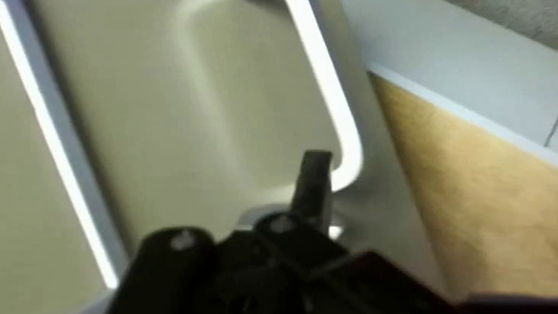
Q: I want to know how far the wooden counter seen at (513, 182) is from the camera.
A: The camera is 15.7 inches from the wooden counter seen at (513, 182).
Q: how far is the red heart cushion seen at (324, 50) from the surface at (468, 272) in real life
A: I can't answer that: there isn't a red heart cushion in the photo.
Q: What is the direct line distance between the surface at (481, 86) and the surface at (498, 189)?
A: Around 6.7 inches, point to point.
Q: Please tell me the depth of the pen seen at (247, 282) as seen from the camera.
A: I can't find the pen in this picture.
